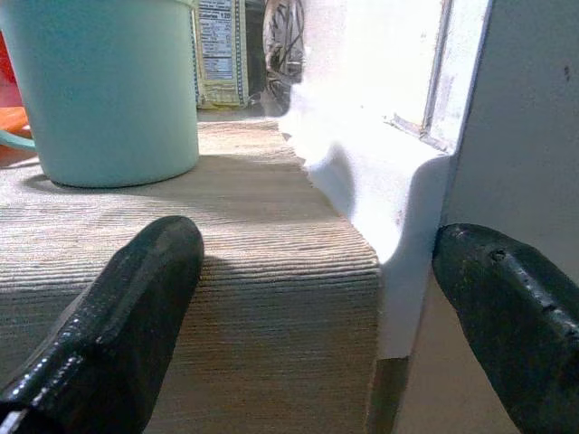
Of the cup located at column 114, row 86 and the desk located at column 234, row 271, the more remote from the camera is the cup.
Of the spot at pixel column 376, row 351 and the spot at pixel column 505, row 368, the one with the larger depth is the spot at pixel column 376, row 351.
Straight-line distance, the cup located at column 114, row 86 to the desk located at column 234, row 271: 93 mm.
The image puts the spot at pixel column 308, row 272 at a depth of 97 mm.
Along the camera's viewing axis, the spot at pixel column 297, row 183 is 161 mm out.
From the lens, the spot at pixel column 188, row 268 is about 87 mm away.
